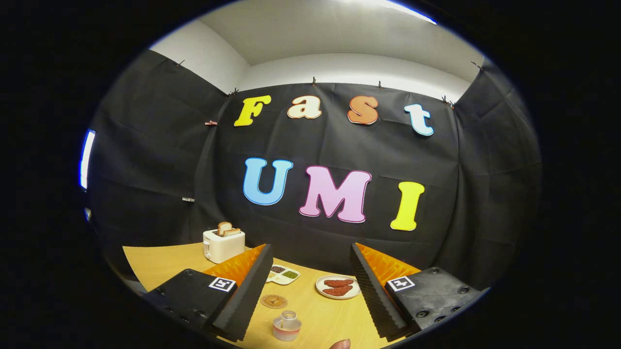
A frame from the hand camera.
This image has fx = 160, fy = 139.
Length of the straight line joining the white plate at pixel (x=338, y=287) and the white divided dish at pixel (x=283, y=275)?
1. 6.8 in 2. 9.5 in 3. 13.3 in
2.
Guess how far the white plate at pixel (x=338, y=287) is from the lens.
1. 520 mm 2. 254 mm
1.
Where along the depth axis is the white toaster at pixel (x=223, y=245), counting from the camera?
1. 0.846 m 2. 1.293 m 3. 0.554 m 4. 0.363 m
3.
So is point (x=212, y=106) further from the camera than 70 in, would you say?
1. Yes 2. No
2.
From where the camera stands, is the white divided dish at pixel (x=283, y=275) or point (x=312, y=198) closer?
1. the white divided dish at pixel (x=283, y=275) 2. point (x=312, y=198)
1.
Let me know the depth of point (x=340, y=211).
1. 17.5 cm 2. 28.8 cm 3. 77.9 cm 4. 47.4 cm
3.
